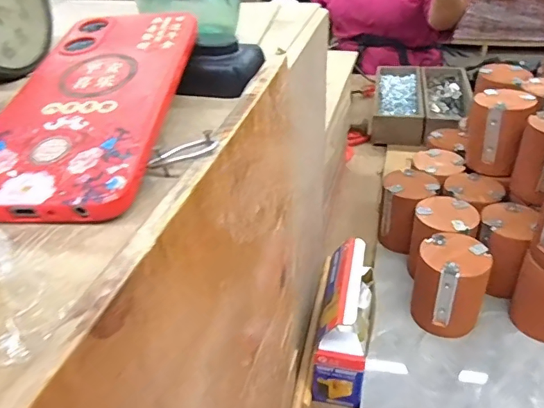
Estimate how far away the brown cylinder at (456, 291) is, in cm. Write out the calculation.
Opposite edges: (451, 232), (451, 338)
Real span ≈ 12.7 cm
Apparent span = 338 − 232 = 106 px
Focal length ≈ 470 px
Depth = focal length × real span / apparent span = 470 × 12.7 / 106 = 56.3 cm
